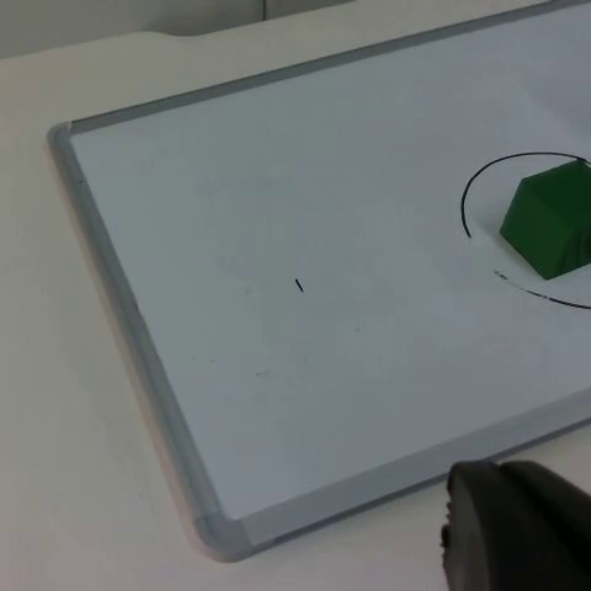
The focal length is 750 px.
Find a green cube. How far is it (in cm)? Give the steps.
Pixel: (553, 221)
Endpoints: (545, 171), (545, 278)
Size in pixels = 278 − 171 = 107 px
True size ≈ 6.9 cm
Distance = focal length × true size ÷ size in pixels = 750 × 6.9 ÷ 107 = 48.4 cm
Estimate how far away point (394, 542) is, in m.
0.392
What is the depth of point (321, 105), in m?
0.635
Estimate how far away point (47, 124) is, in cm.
63.7
